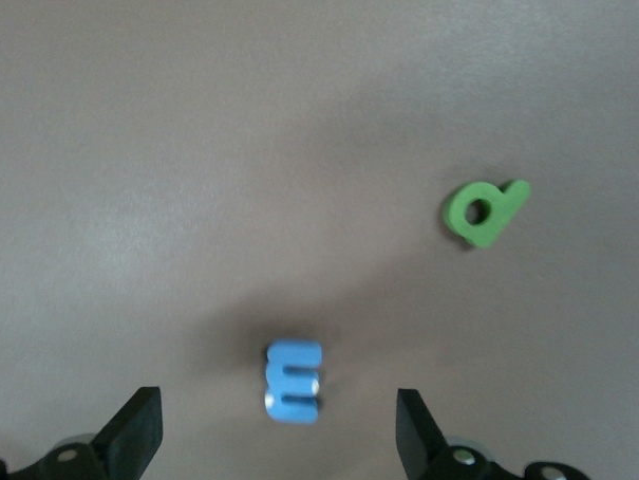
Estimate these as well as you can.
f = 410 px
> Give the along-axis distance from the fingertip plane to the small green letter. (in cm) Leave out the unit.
1.1
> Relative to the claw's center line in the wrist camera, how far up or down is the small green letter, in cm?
up 8.4
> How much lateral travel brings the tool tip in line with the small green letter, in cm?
right 9.1
